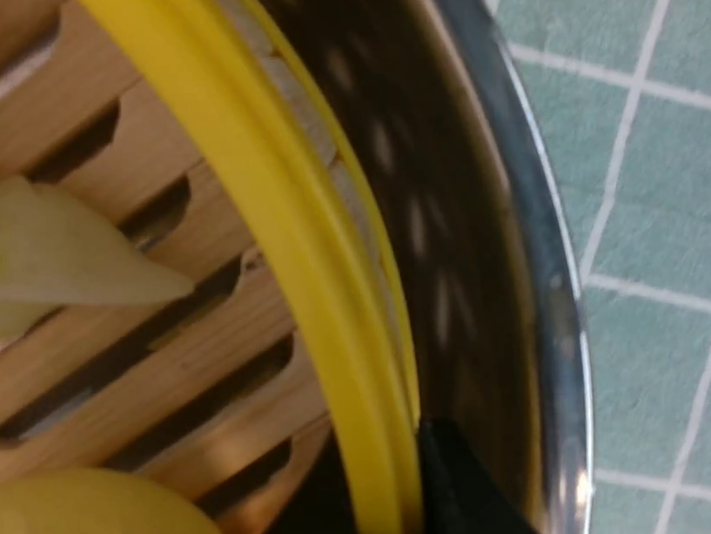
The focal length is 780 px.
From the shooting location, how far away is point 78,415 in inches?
4.99

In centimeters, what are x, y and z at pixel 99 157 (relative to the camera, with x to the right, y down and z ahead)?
(-3.8, -1.6, 11.9)

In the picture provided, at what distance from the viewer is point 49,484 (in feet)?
0.410

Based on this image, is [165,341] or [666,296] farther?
[666,296]

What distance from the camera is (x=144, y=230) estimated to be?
122 mm

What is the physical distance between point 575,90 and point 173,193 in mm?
99

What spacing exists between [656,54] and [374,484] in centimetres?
13.2

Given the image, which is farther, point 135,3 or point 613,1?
point 613,1

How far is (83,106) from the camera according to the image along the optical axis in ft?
0.383

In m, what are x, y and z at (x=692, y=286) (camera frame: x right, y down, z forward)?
(0.081, 0.005, 0.187)

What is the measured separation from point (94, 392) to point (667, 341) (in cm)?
13.2

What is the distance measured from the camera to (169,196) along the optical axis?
121mm

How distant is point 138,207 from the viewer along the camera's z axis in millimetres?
121

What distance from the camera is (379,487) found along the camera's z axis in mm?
87

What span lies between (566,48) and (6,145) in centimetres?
11.7

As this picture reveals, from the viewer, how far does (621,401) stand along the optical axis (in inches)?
7.45

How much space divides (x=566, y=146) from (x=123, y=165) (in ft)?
0.336

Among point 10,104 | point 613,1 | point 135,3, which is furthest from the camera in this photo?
point 613,1

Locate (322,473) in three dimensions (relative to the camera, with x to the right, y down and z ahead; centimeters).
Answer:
(-0.4, 2.5, 9.6)

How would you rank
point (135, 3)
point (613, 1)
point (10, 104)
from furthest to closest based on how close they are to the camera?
point (613, 1), point (10, 104), point (135, 3)

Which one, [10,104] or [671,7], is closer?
[10,104]

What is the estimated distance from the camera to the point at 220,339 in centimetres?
12.4

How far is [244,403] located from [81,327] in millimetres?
28
